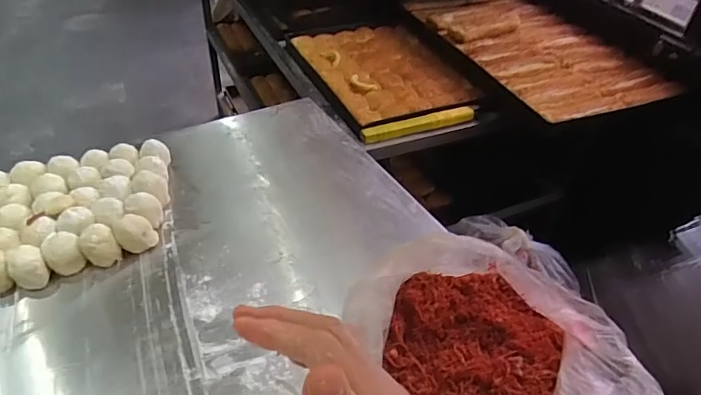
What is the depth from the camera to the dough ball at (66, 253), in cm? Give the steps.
Opposite edges: (55, 232), (70, 275)
Physical span across the line of sight ≈ 5.6 cm
Span in the image = √((70 − 55)² + (275 − 232)²) = 46 px
Focal length ≈ 480 px
Depth = focal length × physical span / span in the image = 480 × 5.6 / 46 = 58.4 cm
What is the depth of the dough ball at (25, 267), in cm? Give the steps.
Opposite edges: (28, 244), (28, 290)
Physical span across the line of sight ≈ 5.3 cm
Span in the image = 290 − 244 = 46 px
Depth = focal length × physical span / span in the image = 480 × 5.3 / 46 = 55.3 cm
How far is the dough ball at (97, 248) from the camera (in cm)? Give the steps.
Opposite edges: (88, 226), (110, 266)
Physical span across the line of sight ≈ 5.7 cm
Span in the image = √((110 − 88)² + (266 − 226)²) = 46 px
Depth = focal length × physical span / span in the image = 480 × 5.7 / 46 = 59.5 cm
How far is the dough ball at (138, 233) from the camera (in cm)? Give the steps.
Opposite edges: (124, 215), (148, 249)
Physical span across the line of sight ≈ 5.4 cm
Span in the image = √((148 − 124)² + (249 − 215)²) = 42 px
Depth = focal length × physical span / span in the image = 480 × 5.4 / 42 = 61.7 cm
